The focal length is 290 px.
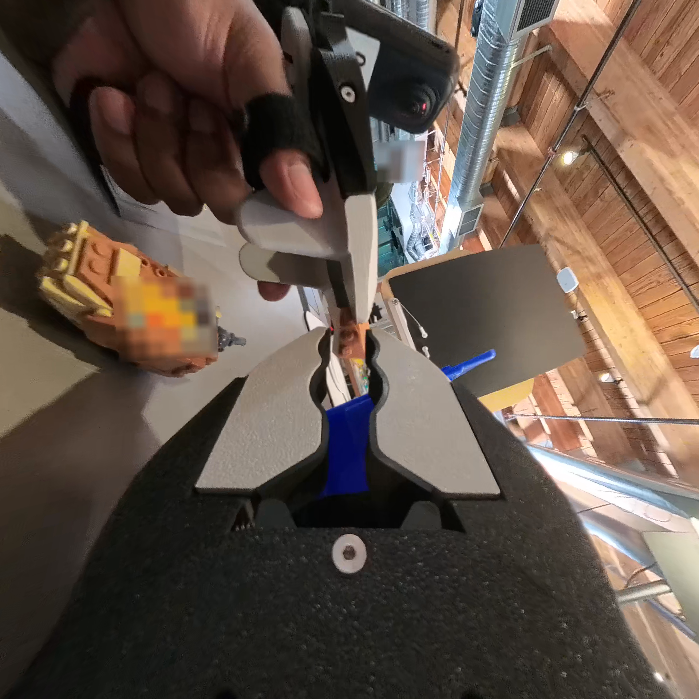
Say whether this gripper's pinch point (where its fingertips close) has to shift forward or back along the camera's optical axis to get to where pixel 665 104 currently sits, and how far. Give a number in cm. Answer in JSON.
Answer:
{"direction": "forward", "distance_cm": 193.6}

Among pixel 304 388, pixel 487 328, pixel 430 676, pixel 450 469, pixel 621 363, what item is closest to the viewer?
pixel 430 676

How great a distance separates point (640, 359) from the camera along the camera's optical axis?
288.5 centimetres

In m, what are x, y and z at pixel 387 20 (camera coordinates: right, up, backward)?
(0.020, 0.174, -0.155)

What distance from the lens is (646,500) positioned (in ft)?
8.632

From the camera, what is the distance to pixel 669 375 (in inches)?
110.61

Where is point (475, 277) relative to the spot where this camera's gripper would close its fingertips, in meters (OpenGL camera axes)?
(0.271, 0.146, -0.487)

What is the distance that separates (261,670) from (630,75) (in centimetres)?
363.6

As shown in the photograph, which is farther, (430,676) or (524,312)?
(524,312)

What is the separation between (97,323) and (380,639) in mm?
124

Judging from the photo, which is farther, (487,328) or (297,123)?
(487,328)

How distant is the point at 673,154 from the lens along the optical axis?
2005 millimetres

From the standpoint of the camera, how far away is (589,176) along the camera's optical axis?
2.972 meters

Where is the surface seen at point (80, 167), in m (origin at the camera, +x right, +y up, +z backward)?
(-0.139, 0.094, -0.151)

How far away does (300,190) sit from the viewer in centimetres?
11.7

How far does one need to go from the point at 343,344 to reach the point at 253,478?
3.43 inches

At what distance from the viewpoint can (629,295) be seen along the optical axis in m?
3.005

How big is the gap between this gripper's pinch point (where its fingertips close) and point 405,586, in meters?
0.109

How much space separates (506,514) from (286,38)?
19.8cm

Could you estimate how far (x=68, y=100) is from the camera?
12.7 centimetres

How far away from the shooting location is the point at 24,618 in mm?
79

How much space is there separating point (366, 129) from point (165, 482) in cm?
13.9

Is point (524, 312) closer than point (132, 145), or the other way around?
point (132, 145)

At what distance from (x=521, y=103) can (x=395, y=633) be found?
5038 mm

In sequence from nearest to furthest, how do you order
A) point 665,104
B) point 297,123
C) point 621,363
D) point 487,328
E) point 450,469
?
point 450,469, point 297,123, point 487,328, point 665,104, point 621,363

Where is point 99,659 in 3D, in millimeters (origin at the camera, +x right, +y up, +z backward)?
(-33, -41, -39)

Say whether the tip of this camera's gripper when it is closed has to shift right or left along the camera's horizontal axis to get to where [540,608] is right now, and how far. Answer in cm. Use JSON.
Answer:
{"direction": "right", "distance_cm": 2.9}
